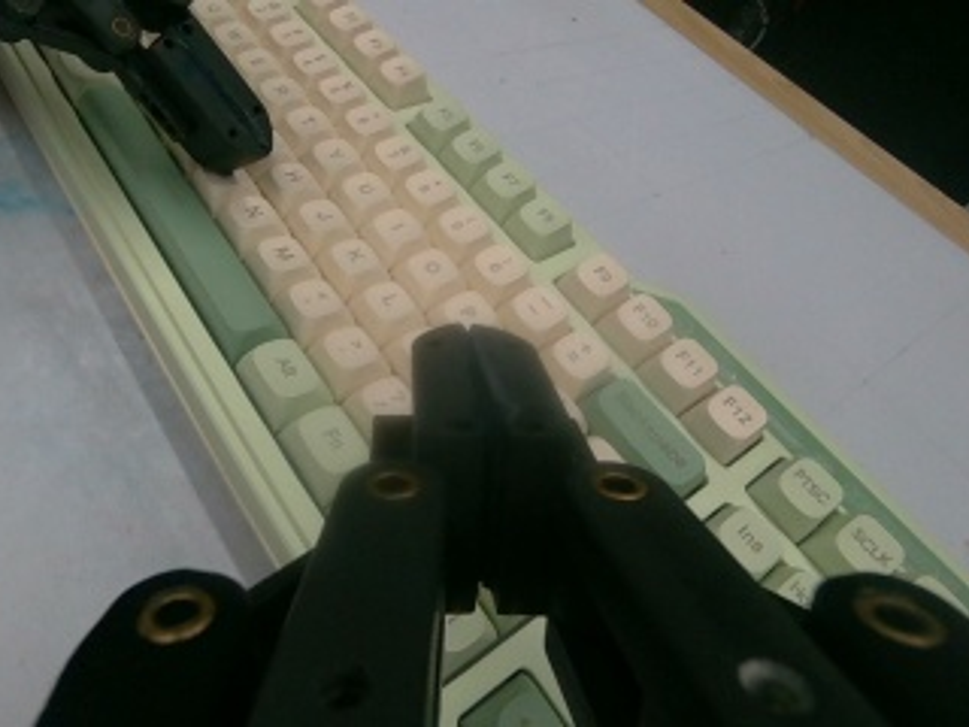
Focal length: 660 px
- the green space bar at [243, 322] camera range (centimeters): 17.6
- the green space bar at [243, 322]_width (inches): 0.7
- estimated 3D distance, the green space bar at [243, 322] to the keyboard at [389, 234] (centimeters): 5.6
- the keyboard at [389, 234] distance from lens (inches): 8.1
